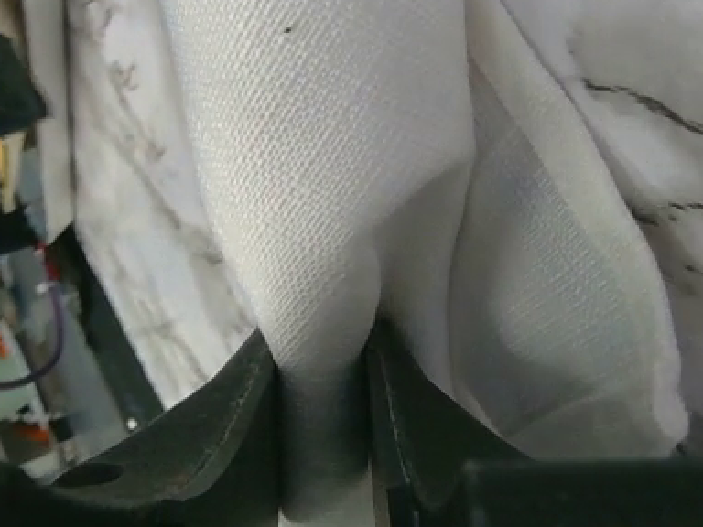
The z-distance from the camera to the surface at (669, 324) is 10 cm.
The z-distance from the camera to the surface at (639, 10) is 9 cm.
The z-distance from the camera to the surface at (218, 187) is 11 cm.
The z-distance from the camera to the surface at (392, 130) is 10 cm.
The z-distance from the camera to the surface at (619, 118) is 10 cm.
